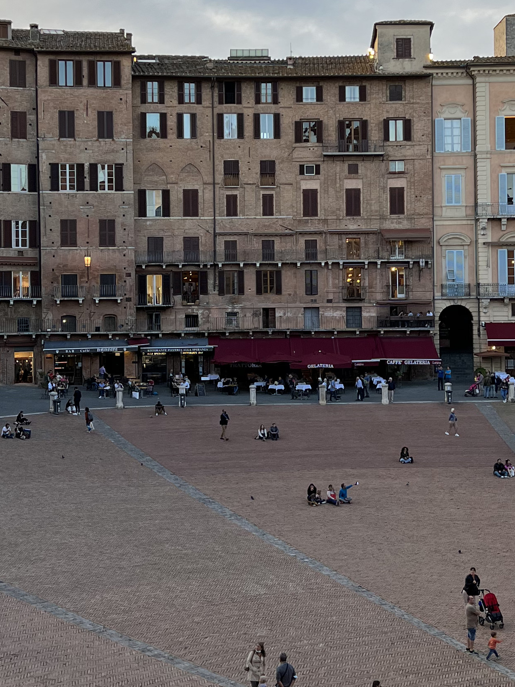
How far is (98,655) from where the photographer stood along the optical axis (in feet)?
63.1

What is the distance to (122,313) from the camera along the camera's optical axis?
198ft

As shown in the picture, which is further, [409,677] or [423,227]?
[423,227]

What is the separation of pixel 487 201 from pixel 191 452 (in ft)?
92.5

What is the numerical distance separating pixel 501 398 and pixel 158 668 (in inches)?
1444

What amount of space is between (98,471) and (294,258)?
2740 cm

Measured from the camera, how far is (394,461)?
128ft

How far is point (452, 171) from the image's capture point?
60867 millimetres

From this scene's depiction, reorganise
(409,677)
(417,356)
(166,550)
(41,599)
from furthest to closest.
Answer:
(417,356) > (166,550) > (41,599) > (409,677)

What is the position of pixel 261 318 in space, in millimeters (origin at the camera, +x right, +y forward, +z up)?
(283, 61481, 1485)

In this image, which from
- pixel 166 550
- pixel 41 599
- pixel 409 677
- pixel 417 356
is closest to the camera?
pixel 409 677

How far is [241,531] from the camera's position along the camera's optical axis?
28.7 metres

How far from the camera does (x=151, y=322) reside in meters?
61.3

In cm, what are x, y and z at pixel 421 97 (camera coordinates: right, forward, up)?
(946, 6055, 1419)

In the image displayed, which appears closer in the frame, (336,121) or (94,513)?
(94,513)

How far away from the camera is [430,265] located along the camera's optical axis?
6106cm

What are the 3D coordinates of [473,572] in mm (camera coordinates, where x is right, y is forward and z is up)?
(4145, 20531, -4352)

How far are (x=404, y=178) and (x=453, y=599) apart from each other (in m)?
41.5

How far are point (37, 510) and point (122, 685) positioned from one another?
13829 mm

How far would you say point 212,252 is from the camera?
6115 cm

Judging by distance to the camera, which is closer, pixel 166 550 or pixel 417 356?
pixel 166 550

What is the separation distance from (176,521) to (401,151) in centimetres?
3653

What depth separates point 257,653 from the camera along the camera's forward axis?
16805 mm
